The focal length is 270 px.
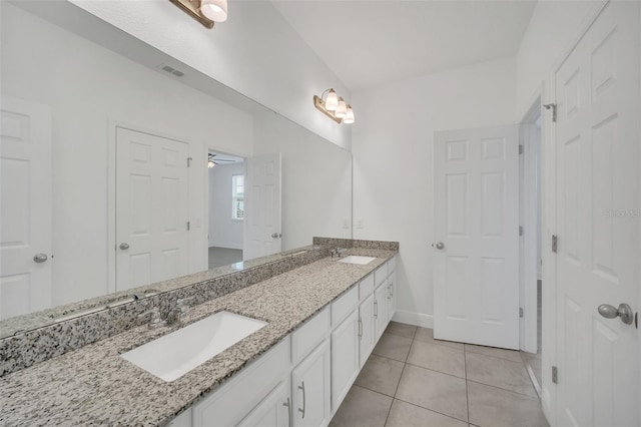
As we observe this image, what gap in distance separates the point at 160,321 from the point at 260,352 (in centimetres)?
48

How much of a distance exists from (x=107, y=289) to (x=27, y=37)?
2.69 ft

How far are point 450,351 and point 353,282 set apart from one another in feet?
4.69

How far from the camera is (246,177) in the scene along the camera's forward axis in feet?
5.41

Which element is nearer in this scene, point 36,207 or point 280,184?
point 36,207

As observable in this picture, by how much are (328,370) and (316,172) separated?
1649 mm

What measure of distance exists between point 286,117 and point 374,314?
66.9 inches

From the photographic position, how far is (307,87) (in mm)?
2318

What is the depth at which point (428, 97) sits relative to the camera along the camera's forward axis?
9.29 ft

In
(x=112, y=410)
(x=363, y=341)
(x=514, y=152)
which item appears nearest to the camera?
(x=112, y=410)

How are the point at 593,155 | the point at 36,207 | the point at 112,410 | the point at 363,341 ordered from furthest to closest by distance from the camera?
1. the point at 363,341
2. the point at 593,155
3. the point at 36,207
4. the point at 112,410

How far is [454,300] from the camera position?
101 inches

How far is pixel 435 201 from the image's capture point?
8.48ft

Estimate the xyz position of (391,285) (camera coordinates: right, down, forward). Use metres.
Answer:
(0.73, 0.74, 2.73)

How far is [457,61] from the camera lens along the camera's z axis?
2.58 m

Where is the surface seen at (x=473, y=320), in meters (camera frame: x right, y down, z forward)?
(1.44, 1.00, 2.49)

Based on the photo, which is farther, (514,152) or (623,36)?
(514,152)

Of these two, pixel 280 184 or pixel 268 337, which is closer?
pixel 268 337

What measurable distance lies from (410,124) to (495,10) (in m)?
1.15

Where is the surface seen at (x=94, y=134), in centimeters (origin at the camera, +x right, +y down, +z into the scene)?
(-77, -27, 90)

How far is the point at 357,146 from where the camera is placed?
3.17 meters

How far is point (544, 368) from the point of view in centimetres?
165

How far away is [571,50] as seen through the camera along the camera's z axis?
1269mm
